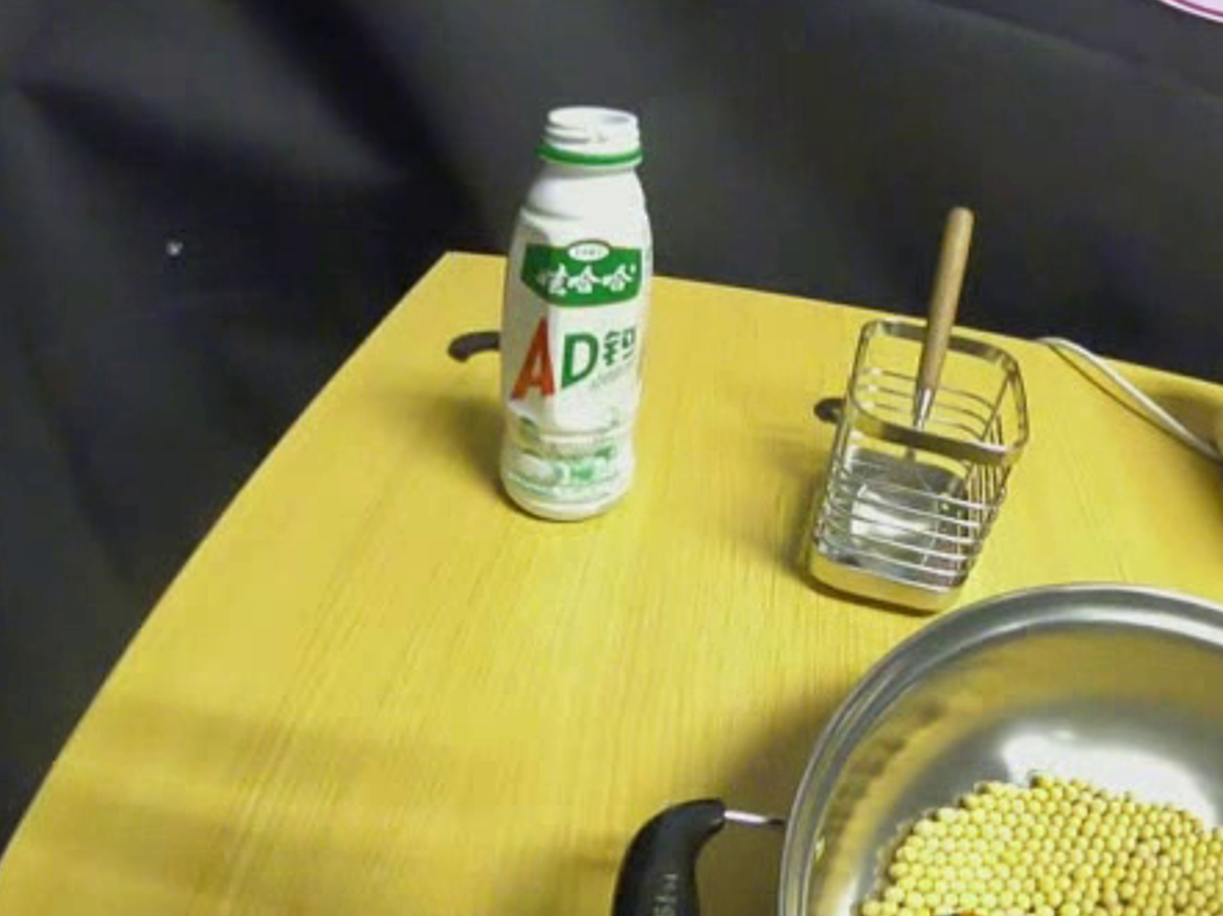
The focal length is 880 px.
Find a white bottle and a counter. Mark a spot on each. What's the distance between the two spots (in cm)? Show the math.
White bottle: at (571, 322), depth ≈ 34.3 cm
Counter: at (385, 684), depth ≈ 31.4 cm
Gap across the image ≈ 17.4 cm
Depth gap = 34.3 - 31.4 = 2.9 cm
Distance = √(gap across the image² + depth gap²) = √(17.4² + 2.9²) = 17.6 cm
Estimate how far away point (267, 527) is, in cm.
36.8
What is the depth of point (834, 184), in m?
0.645
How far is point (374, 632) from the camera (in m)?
0.333
